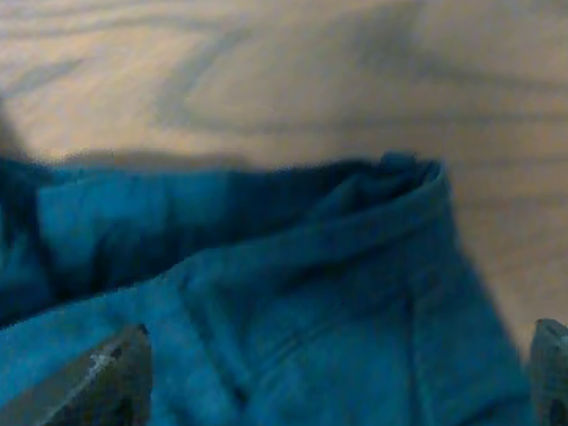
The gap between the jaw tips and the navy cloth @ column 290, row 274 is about 9 centimetres.
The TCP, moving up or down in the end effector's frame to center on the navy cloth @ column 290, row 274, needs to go 4 centimetres down.
